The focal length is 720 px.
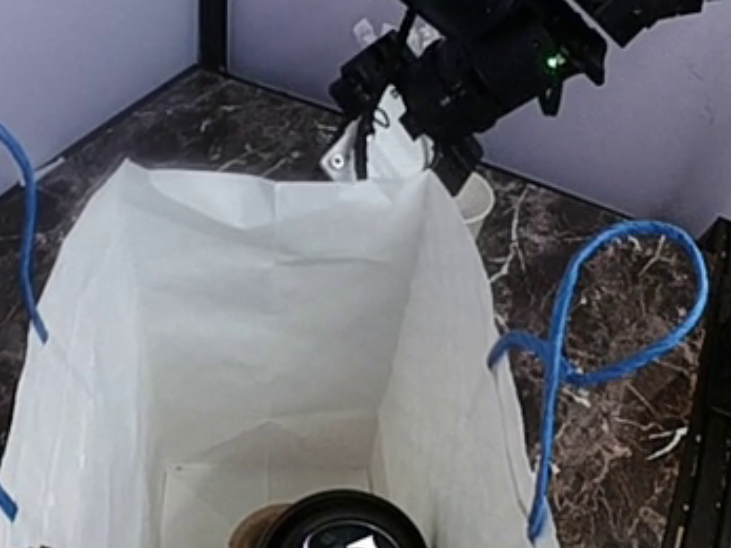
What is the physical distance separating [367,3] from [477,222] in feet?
1.36

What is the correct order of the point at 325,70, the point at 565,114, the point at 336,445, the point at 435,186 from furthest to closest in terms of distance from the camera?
the point at 325,70 → the point at 565,114 → the point at 336,445 → the point at 435,186

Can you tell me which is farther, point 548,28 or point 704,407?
point 704,407

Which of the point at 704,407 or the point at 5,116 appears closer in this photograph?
the point at 704,407

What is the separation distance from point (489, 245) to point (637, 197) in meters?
0.26

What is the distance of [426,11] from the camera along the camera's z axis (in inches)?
13.35

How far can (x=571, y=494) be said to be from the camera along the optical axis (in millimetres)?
531

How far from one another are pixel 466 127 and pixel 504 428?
207 mm

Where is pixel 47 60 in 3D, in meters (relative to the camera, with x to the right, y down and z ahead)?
(-0.351, -0.233, 0.721)

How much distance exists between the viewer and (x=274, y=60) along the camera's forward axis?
0.98 metres

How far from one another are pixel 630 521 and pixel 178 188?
1.378ft

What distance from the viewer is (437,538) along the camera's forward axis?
0.35 metres

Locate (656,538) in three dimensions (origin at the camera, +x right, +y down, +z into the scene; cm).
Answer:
(22.5, 20.6, 50.6)

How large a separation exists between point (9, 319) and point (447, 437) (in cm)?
44.2

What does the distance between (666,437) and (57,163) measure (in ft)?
2.26

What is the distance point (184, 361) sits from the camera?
0.42m

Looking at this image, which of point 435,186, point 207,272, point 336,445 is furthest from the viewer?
point 336,445

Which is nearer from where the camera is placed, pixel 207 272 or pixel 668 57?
pixel 207 272

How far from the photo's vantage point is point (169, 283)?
0.38 m

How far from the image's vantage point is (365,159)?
1.305 ft

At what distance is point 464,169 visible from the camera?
44.7cm

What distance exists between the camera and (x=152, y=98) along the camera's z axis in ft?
2.89

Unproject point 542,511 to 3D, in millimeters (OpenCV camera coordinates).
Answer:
(57, 76, 218)
